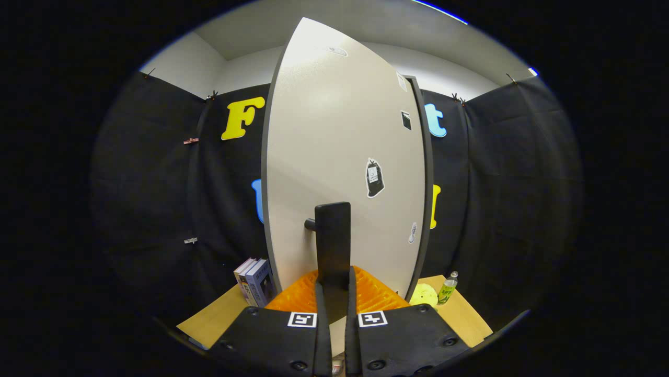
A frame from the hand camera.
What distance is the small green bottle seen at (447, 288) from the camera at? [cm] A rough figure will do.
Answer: Roughly 42cm from the viewpoint.
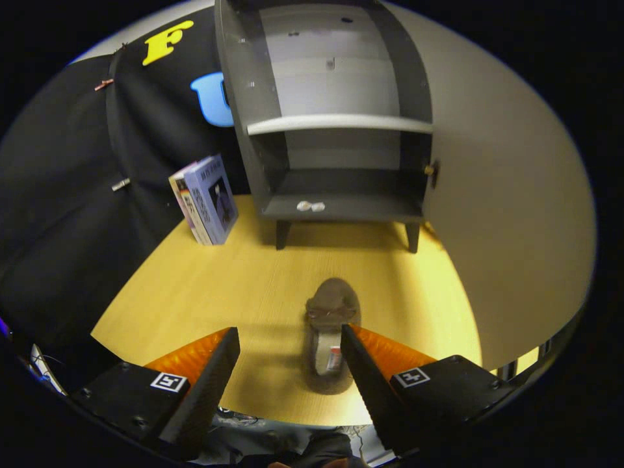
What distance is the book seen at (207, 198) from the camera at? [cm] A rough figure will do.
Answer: Roughly 45cm from the viewpoint.
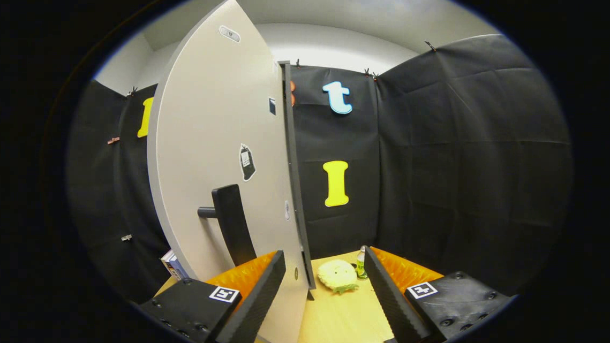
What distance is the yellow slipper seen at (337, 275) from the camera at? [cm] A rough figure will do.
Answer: Roughly 55cm from the viewpoint.
